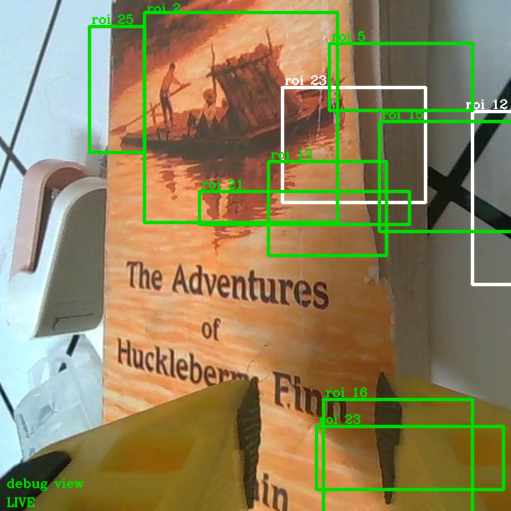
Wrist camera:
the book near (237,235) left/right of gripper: Left
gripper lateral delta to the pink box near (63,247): 8.7 centimeters left
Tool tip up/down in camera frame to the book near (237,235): Up
